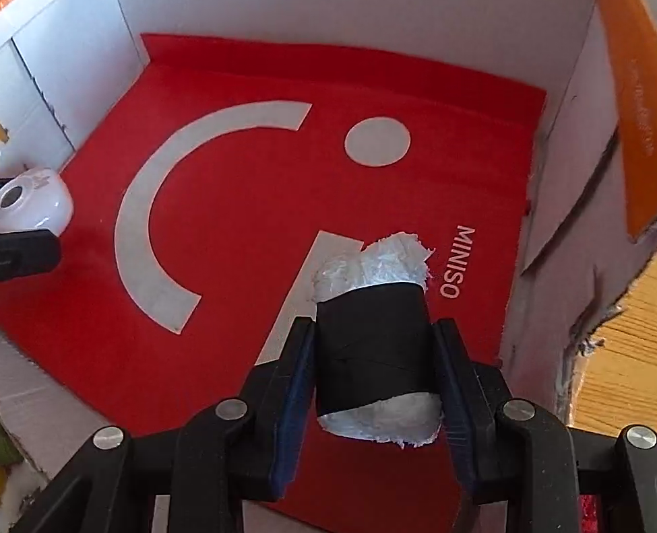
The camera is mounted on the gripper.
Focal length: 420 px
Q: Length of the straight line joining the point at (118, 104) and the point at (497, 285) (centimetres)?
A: 25.5 centimetres
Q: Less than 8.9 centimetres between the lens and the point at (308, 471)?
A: no
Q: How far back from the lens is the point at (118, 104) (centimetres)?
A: 24.2 centimetres
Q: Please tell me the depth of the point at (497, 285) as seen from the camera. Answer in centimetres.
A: 15.8 centimetres
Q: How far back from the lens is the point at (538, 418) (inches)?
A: 2.7 inches
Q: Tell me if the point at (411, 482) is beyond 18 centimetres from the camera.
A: no
